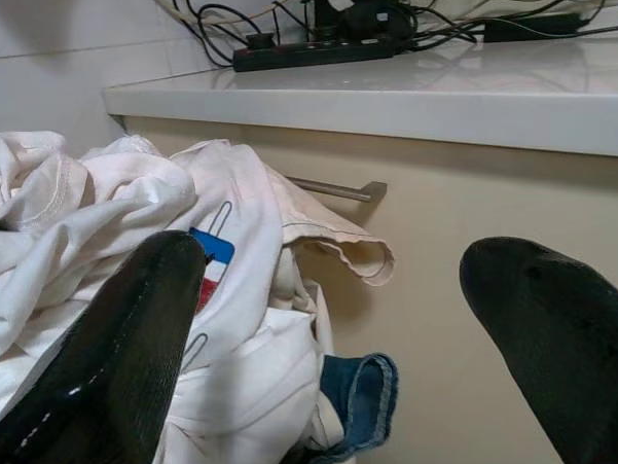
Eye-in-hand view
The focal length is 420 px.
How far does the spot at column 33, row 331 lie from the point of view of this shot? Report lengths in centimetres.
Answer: 17.1
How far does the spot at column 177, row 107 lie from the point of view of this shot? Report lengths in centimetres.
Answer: 53.7
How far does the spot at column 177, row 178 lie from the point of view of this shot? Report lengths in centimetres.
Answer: 22.9
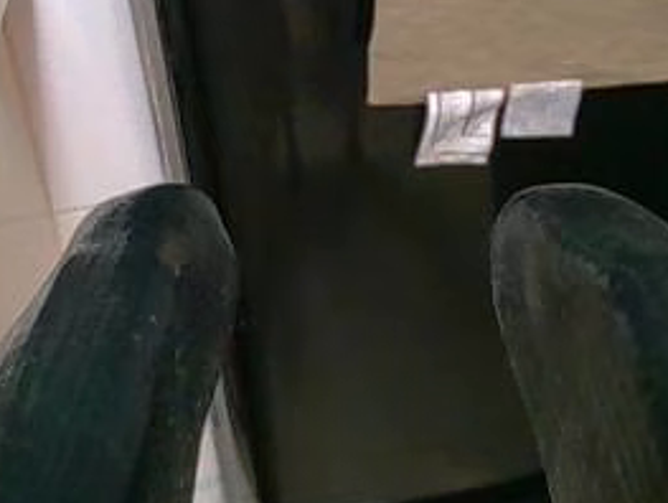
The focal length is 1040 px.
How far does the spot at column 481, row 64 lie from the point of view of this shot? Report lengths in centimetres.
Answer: 81.6
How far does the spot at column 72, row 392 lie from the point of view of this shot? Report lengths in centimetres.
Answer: 6.6
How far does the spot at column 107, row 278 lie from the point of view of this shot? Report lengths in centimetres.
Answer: 7.5
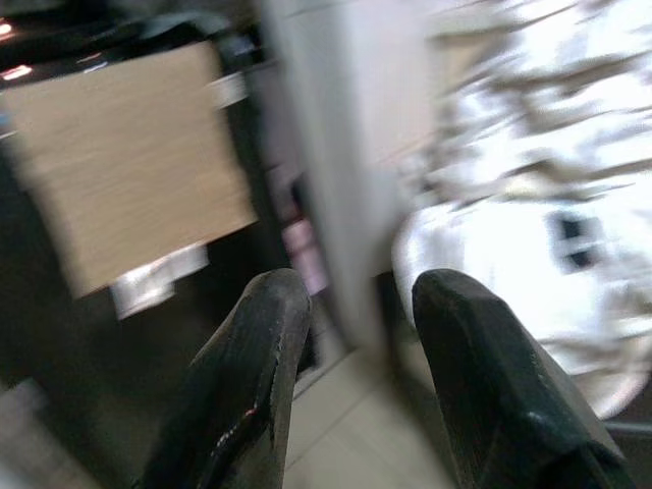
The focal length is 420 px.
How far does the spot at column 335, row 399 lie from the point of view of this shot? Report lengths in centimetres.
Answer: 88.7
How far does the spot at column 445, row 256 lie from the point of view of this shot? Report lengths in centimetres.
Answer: 42.0
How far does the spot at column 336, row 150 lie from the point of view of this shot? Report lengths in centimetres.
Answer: 83.4
